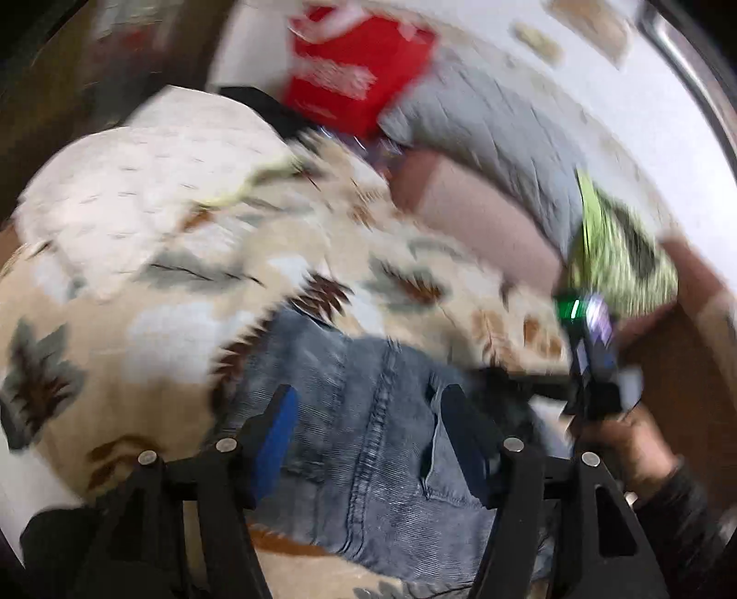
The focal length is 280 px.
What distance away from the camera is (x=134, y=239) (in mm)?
216

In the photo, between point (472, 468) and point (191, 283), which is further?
point (191, 283)

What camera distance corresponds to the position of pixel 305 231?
0.315 metres

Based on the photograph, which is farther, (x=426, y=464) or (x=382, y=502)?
(x=426, y=464)

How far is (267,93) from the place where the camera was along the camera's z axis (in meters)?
0.535

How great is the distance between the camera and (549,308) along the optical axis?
2.100 feet

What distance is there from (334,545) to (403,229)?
52.5 centimetres

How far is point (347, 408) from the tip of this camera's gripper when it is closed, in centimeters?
8.0

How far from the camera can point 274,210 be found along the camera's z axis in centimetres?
39.4

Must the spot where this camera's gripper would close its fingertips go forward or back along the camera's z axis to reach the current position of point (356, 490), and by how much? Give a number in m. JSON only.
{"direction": "forward", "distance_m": 0.026}

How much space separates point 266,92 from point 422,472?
0.843 m

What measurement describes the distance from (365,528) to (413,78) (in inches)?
31.06

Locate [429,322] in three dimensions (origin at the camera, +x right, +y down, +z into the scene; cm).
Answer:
(8.2, 0.9, 36.7)

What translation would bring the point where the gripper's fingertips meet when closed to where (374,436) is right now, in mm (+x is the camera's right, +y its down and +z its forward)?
(5, 52, 60)

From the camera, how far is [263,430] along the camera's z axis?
75mm

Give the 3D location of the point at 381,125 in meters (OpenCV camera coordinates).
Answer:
(0.032, -0.447, 0.552)

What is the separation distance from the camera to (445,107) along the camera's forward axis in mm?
500

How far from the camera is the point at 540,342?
0.489m

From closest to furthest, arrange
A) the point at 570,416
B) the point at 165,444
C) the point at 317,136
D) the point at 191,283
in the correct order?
the point at 165,444 < the point at 570,416 < the point at 191,283 < the point at 317,136

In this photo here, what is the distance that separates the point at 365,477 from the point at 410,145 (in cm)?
68.5

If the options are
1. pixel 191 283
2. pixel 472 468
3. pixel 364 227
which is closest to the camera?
pixel 472 468

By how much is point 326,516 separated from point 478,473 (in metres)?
0.111

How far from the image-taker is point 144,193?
0.237 metres

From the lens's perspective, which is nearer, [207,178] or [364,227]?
[207,178]

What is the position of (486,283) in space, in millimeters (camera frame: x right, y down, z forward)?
(245, -67, 544)

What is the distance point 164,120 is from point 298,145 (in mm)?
345

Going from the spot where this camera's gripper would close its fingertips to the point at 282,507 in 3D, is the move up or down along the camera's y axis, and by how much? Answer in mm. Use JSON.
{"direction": "down", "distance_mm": 75}
